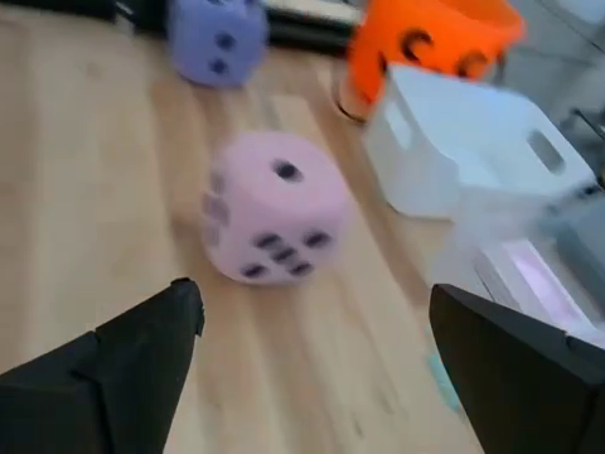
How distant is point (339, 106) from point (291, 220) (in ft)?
0.943

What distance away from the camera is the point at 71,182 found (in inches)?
11.46

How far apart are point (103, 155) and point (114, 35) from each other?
183mm

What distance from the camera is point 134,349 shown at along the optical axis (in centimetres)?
6.8

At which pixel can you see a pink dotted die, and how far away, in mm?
[271,207], 238 mm

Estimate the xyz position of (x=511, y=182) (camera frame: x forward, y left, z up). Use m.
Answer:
(0.491, -0.241, 0.052)

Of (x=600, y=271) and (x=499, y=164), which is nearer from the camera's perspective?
(x=600, y=271)

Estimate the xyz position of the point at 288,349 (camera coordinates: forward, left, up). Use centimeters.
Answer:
(27.3, 1.0, -8.2)

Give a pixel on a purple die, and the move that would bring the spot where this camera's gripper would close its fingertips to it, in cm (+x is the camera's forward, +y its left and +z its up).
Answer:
(217, 37), offset (27.1, 8.4, 19.6)

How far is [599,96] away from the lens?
3.171 meters

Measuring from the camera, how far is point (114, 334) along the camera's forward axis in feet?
0.235

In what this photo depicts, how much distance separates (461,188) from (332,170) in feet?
0.500

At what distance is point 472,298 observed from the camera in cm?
9.7

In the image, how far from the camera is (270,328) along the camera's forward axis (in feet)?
0.914

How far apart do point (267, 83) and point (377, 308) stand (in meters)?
0.285

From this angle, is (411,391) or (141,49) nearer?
(411,391)

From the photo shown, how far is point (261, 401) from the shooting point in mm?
246

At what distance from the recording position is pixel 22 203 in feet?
0.872

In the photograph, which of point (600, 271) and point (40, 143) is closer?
point (40, 143)
